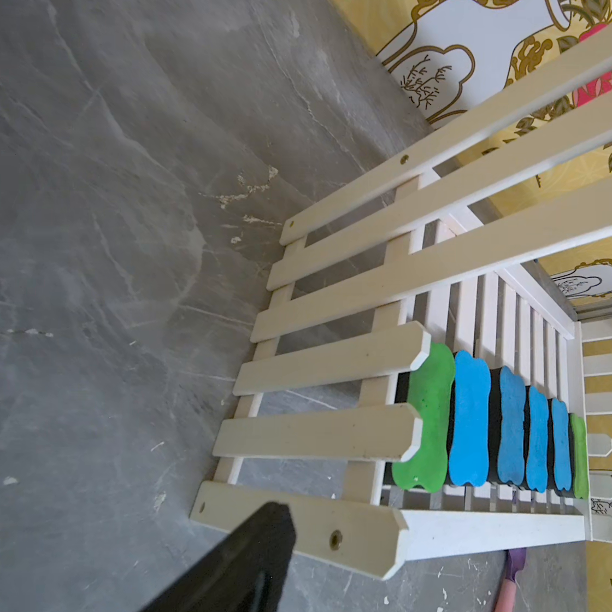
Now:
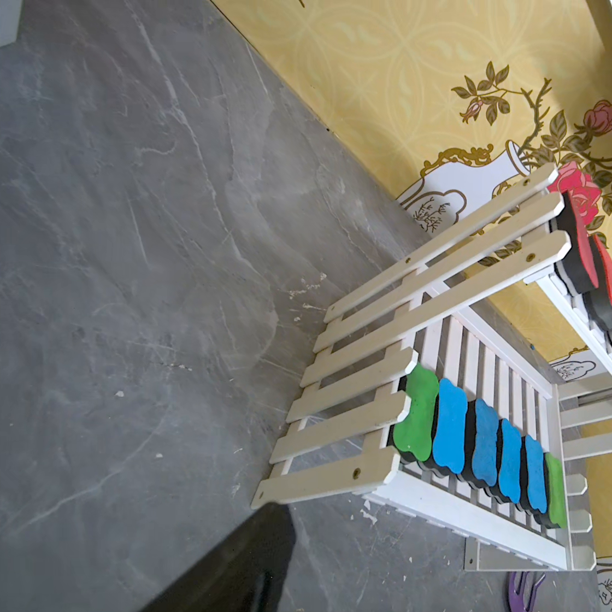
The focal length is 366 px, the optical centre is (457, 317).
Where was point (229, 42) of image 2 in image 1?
out of view
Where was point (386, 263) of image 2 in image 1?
[367, 156]
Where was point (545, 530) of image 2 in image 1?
[564, 501]
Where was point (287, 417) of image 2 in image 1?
[233, 388]
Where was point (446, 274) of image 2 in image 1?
[475, 194]
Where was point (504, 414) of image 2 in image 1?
[526, 375]
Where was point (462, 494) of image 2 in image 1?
[479, 499]
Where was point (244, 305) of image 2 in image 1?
[142, 220]
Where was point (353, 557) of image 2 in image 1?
hidden
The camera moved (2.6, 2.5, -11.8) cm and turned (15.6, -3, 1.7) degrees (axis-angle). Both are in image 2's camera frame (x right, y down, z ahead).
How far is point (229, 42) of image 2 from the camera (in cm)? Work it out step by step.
Same point in image 1: out of view, so can't triangulate
Depth ≈ 45.5 cm
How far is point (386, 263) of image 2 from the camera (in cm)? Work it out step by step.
Same point in image 1: (367, 156)
Lens distortion: small, but non-square pixels can throw off triangulation
Depth ≈ 55.3 cm
